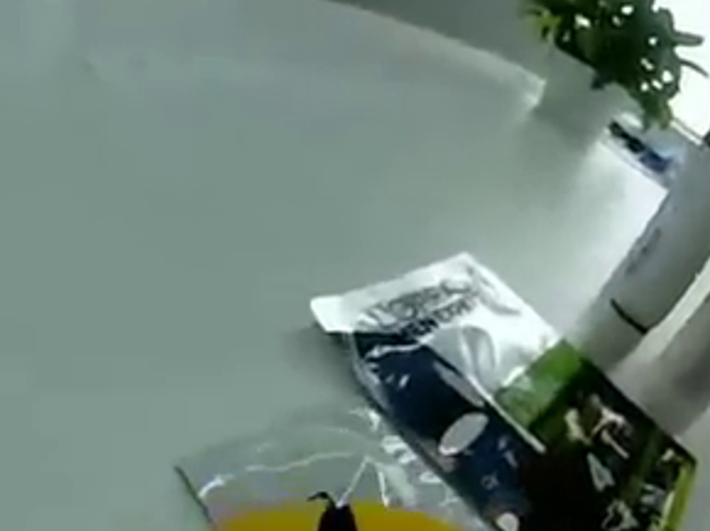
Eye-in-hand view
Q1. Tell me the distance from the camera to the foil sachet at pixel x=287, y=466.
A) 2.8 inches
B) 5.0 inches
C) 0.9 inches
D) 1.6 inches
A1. B

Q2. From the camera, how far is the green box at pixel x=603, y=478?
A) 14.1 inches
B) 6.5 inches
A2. B

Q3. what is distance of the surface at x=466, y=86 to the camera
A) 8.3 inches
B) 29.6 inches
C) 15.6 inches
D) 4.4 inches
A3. B

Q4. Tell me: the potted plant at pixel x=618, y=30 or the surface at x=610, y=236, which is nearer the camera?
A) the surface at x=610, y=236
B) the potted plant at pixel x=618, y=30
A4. A

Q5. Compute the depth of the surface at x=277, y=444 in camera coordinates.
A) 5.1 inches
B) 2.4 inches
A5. A

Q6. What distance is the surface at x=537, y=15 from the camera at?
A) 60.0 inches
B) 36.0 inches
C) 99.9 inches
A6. B

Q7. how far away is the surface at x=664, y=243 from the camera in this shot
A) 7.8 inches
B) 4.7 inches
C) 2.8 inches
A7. A

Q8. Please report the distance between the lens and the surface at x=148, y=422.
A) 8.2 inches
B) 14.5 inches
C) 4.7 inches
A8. C

